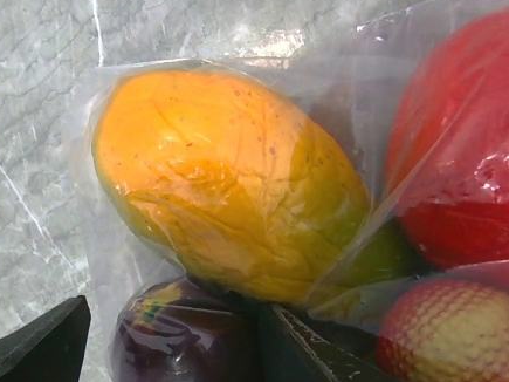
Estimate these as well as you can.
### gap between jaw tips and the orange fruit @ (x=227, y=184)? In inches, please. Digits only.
1.9

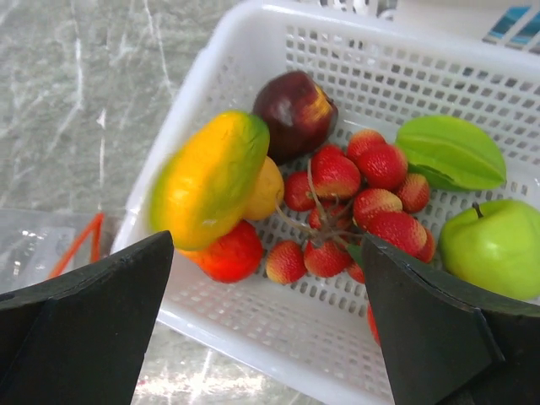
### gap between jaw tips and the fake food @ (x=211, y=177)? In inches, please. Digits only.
3.0

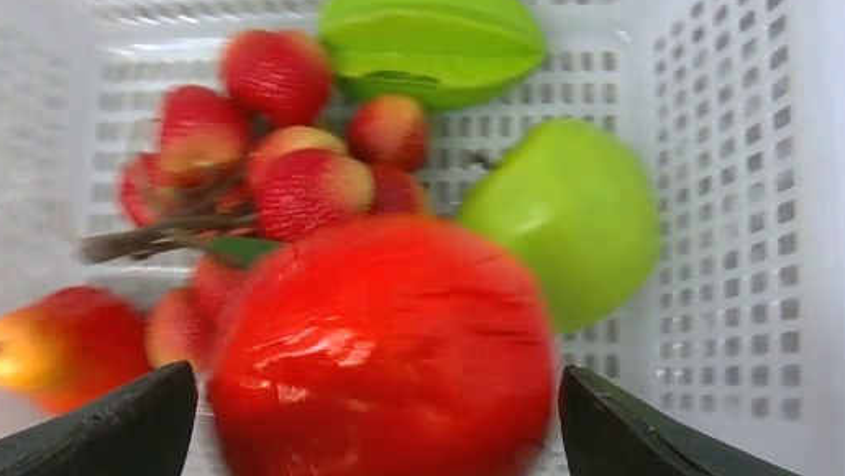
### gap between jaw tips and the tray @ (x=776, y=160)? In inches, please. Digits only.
6.2

